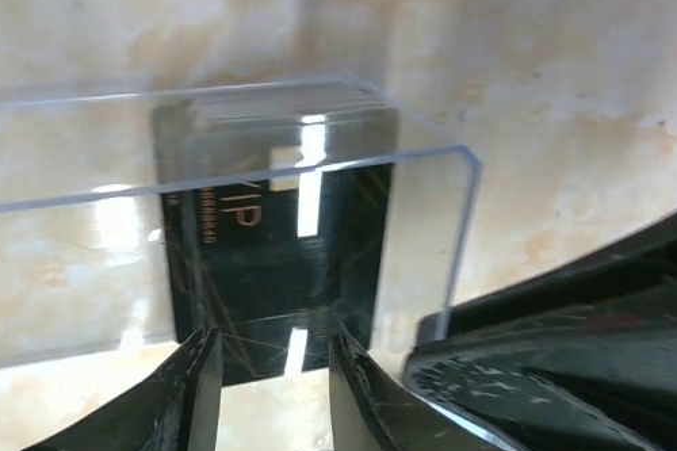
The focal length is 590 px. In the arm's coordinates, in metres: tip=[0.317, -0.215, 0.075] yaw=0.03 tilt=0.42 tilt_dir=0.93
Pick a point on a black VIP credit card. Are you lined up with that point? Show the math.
Black VIP credit card: pixel (275, 240)
Where the gripper would land: (249, 300)
Gap right in the image ~ 0.008 m
Gap up in the image ~ 0.020 m
Image right, in the arm's axes = (cos(yaw), sin(yaw)) = (cos(0.03), sin(0.03)) = (1.000, 0.030)
Image up, in the arm's axes = (-sin(yaw), cos(yaw)) = (-0.030, 1.000)
Move = gap right * image right + gap up * image up = 0.008 * (1.000, 0.030) + 0.020 * (-0.030, 1.000) = (0.007, 0.020) m
Target = tip + move = (0.317, -0.215) + (0.007, 0.020) = (0.324, -0.195) m
Length of the move = sqrt(0.007**2 + 0.020**2) = 0.021 m
Lined up (within 0.02 m)? 0.021 >= 0.02, so no
